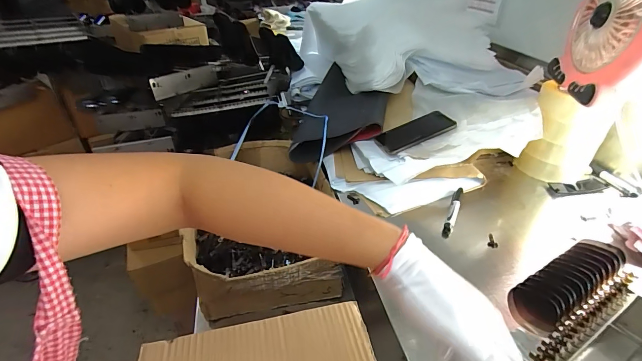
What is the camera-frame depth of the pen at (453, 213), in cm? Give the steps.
Opposite edges: (460, 187), (444, 238)
Physical size parallel to the image plane ≈ 10.2 cm
Apparent size = √((460 − 444)² + (238 − 187)²) = 53 px
Focal length ≈ 340 px
Distance from the camera = focal length × physical size / apparent size = 340 × 10.2 / 53 = 65.4 cm
